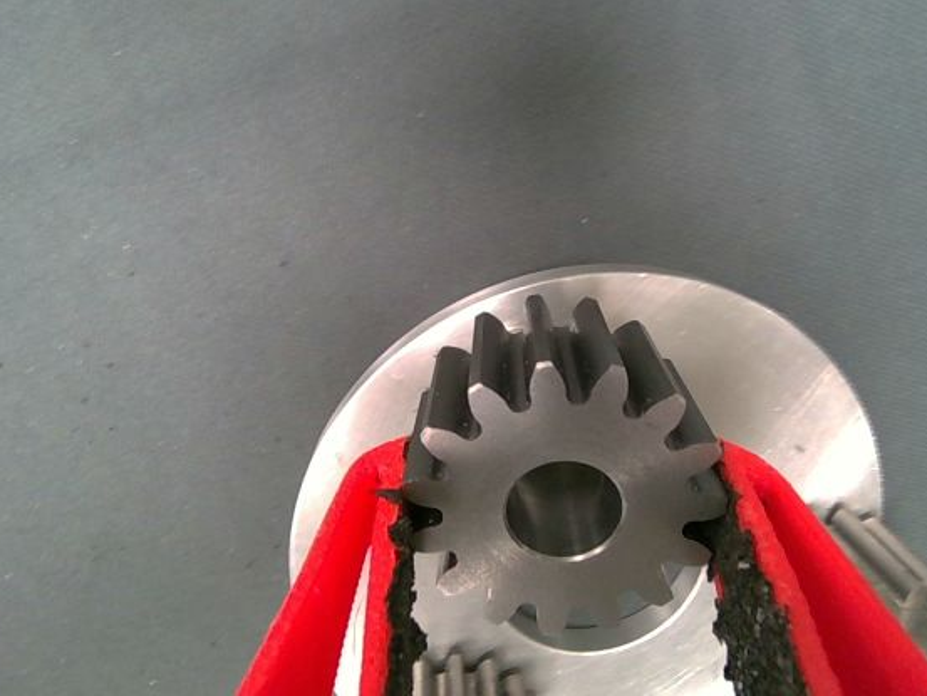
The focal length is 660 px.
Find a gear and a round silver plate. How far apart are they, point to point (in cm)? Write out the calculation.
Gear: at (562, 451), depth ≈ 8.2 cm
Round silver plate: at (771, 393), depth ≈ 14.4 cm
Offset in the image plane ≈ 5.3 cm
Depth offset = 14.4 - 8.2 = 6.2 cm
Distance = sqrt(offset in the image plane^2 + depth offset^2) = sqrt(5.3^2 + 6.2^2) = 8.2 cm
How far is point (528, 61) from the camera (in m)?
0.127
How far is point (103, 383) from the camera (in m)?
0.137
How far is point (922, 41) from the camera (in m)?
0.133
